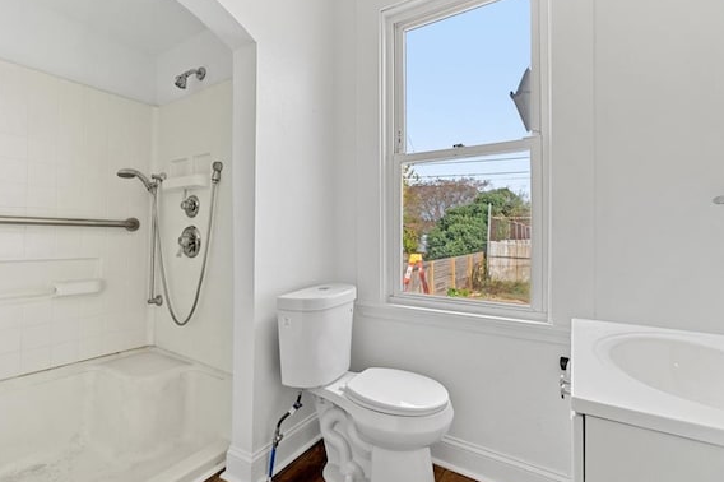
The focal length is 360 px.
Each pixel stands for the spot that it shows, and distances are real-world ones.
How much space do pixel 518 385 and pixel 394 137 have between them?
1.26 m

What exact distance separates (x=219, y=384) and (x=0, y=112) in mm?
1786

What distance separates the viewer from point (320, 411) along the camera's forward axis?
1.56 meters

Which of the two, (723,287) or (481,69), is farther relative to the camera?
(481,69)

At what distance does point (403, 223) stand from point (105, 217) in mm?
1832

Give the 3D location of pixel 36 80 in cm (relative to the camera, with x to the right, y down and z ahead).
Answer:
(-176, -86, 185)

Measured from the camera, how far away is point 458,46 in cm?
169

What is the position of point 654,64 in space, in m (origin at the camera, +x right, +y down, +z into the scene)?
(0.99, -0.60, 1.22)

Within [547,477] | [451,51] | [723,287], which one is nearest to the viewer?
[723,287]

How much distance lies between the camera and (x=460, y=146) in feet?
5.46

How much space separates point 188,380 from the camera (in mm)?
2013

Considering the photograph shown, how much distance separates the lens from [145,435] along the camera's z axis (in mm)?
1745

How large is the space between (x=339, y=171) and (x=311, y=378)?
1.04m

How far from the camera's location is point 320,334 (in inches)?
59.1

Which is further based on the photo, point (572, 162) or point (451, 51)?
point (451, 51)

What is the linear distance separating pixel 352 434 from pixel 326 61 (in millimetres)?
1805

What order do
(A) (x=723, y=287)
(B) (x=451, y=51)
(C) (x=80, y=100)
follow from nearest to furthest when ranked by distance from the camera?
(A) (x=723, y=287)
(B) (x=451, y=51)
(C) (x=80, y=100)

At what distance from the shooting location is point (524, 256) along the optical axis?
4.98 ft

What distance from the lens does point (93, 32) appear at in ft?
6.88

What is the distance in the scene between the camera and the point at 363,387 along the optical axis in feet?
4.54

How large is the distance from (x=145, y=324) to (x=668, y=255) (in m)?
2.76

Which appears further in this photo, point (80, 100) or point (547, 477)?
point (80, 100)

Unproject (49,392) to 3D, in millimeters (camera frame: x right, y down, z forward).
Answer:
(-1585, 762, 1775)
